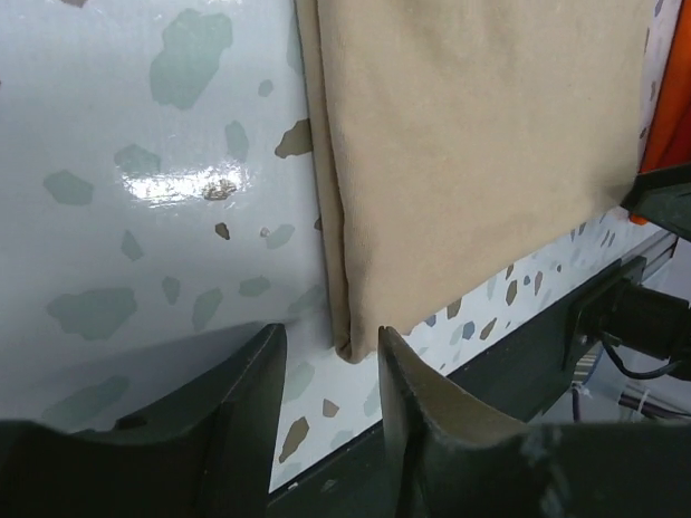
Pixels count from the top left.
From the viewpoint, the spot at [456, 53] is farther than the spot at [30, 230] by approximately 70mm.
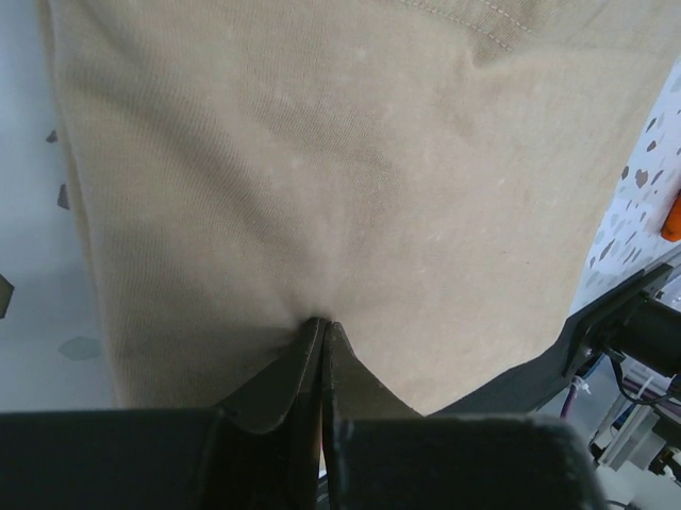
From the viewpoint, the spot at [527, 96] is farther than the spot at [436, 88] by approximately 30mm.
